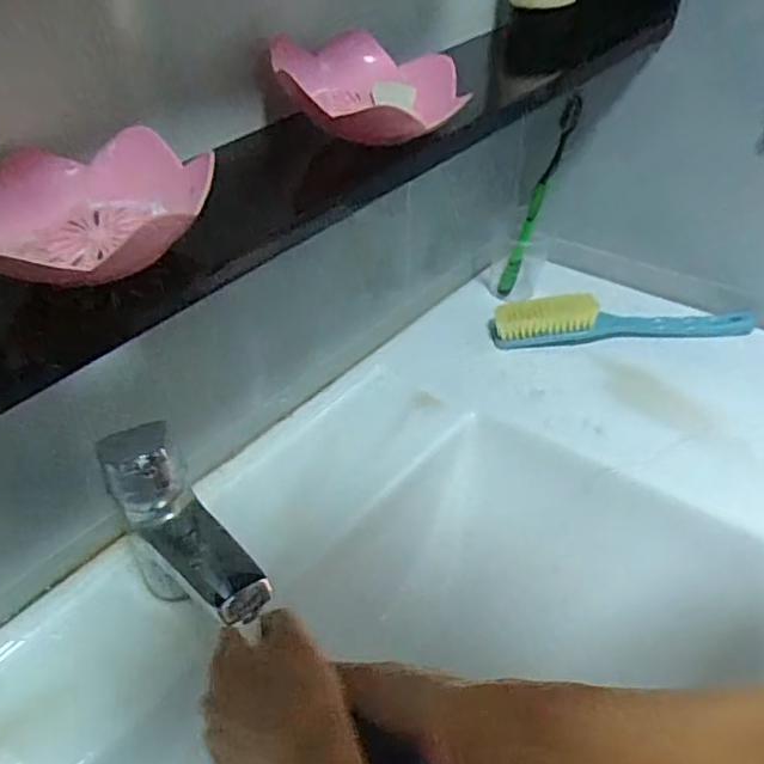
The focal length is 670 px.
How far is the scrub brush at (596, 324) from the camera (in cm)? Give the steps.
Opposite edges: (489, 331), (753, 316)
Actual span parallel to the image plane ≈ 24.2 cm
Apparent span = √((753 - 489)² + (331 - 316)²) = 264 px
Depth = focal length · actual span / apparent span = 670 · 24.2 / 264 = 61.4 cm
